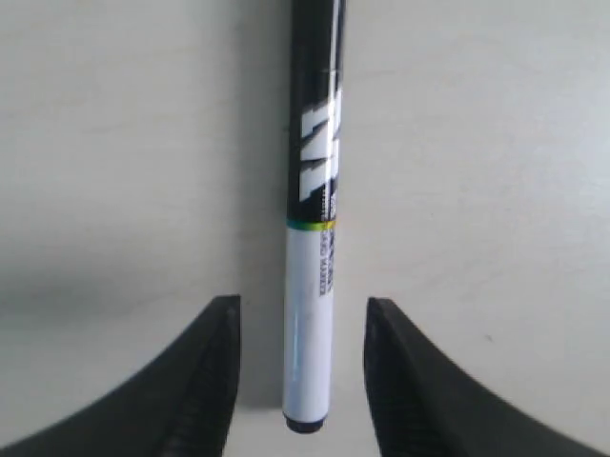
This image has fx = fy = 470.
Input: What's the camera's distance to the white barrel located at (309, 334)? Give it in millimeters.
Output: 140
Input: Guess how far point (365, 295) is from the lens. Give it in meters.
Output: 0.156
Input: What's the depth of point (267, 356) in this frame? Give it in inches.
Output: 6.1
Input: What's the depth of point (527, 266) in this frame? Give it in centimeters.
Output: 16.5
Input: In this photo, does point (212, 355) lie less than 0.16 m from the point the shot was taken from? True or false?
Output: true
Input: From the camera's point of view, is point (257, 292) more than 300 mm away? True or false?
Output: false
